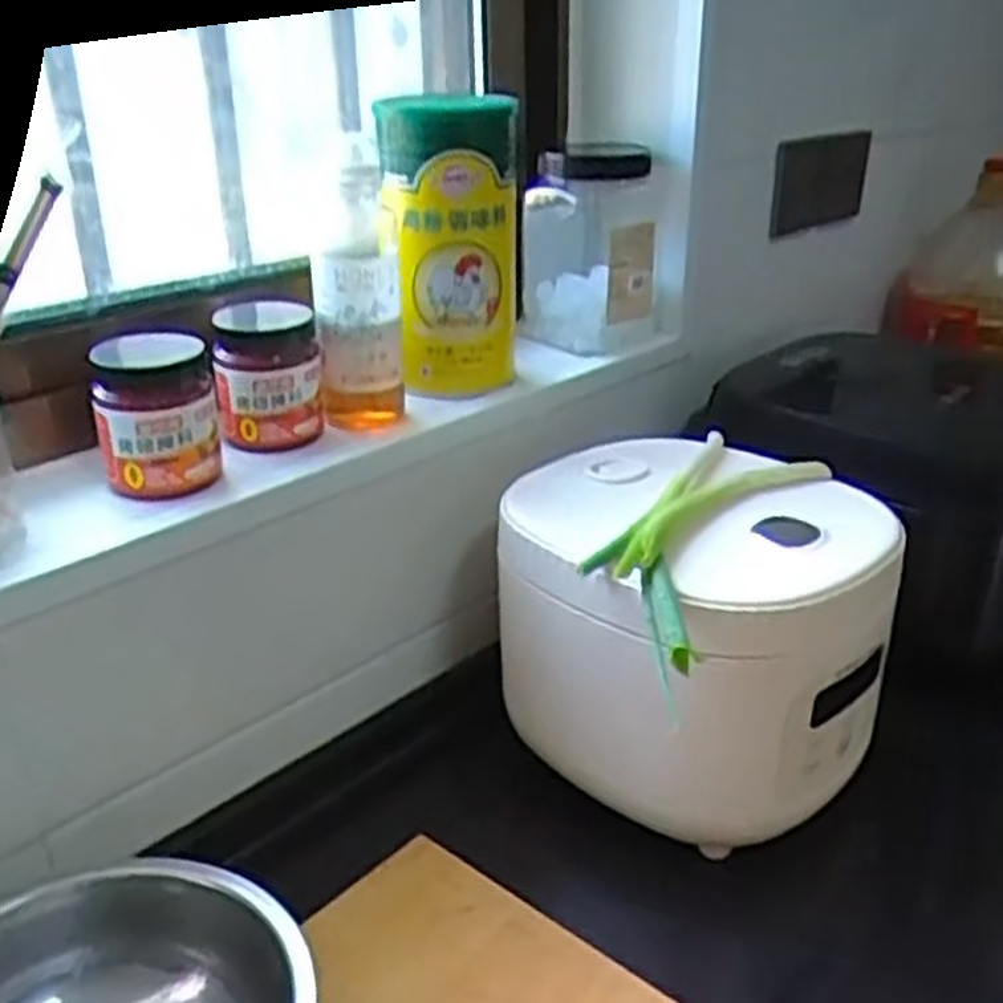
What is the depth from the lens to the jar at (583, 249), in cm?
88.6
